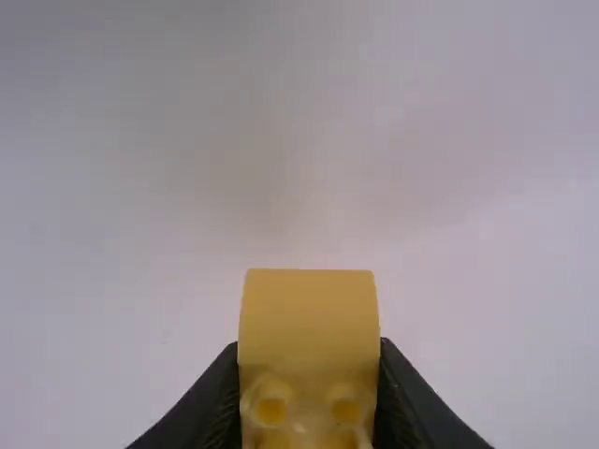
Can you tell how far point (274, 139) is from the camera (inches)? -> 5.2 in
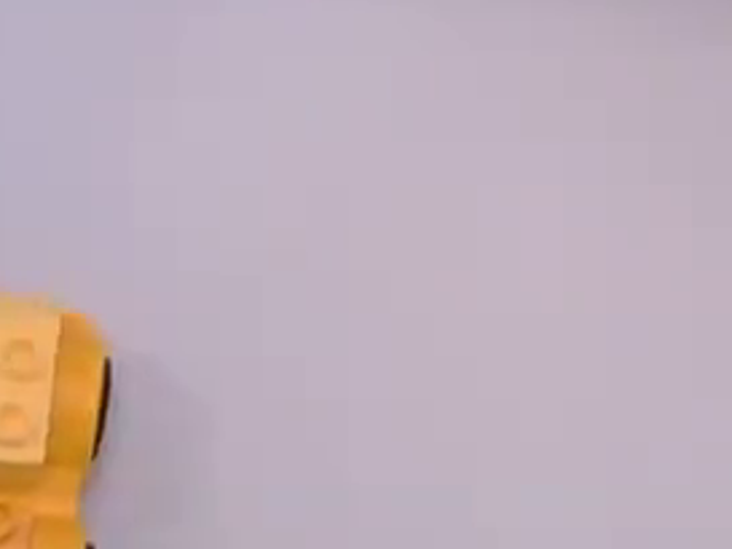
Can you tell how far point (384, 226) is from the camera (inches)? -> 14.1 in
